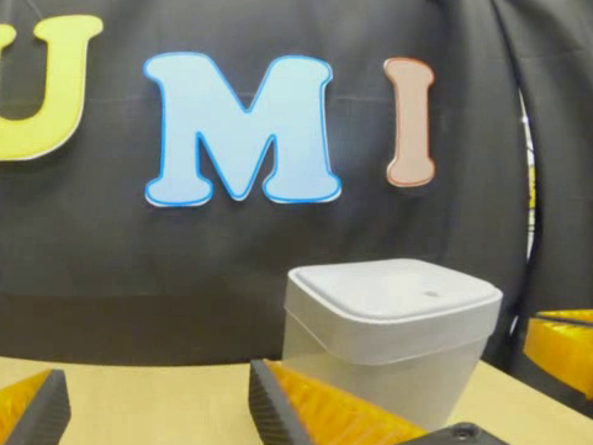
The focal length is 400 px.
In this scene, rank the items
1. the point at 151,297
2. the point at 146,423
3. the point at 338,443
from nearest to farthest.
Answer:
the point at 338,443 < the point at 146,423 < the point at 151,297

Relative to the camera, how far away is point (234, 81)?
462mm

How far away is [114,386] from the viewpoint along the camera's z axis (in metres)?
0.41

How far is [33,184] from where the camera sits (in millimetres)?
402

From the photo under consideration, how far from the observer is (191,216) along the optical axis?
0.47 m

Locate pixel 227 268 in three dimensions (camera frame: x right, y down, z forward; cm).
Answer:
(-8.7, 6.7, 50.1)

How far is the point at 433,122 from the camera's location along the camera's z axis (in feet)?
1.88

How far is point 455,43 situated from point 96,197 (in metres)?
0.64

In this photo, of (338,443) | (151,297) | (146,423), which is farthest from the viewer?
(151,297)

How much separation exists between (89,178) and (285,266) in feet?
0.94

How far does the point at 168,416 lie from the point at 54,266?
10.09 inches

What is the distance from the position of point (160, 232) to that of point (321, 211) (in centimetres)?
21.0

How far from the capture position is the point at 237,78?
463mm

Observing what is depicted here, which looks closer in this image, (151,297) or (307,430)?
(307,430)

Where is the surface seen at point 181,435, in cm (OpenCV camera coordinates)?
(-9.2, 24.5, 33.2)

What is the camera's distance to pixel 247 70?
0.47 meters

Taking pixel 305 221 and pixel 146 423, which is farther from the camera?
pixel 305 221

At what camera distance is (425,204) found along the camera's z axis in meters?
0.58

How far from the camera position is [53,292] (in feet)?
1.41

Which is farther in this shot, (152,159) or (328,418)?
(152,159)

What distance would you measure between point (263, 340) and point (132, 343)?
18.3 cm

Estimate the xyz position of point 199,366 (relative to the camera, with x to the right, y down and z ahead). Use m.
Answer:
(-0.119, 0.226, 0.498)

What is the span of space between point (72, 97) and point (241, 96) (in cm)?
21.3
